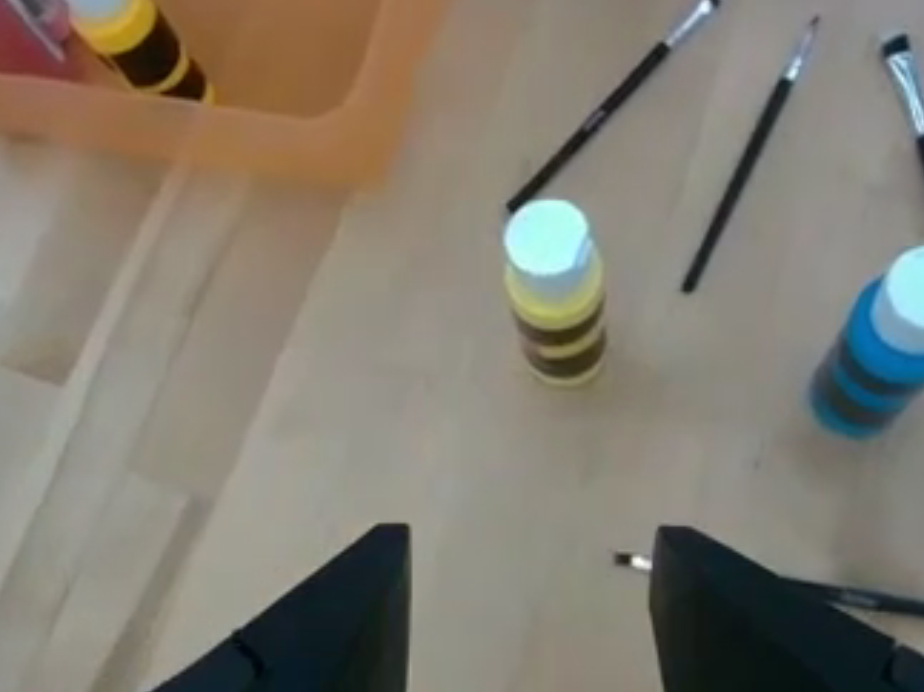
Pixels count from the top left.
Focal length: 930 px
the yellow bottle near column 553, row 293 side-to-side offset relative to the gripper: right by 1 inch
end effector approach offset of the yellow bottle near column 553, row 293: 8 inches
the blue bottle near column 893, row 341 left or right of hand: right
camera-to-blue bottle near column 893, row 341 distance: 11 inches
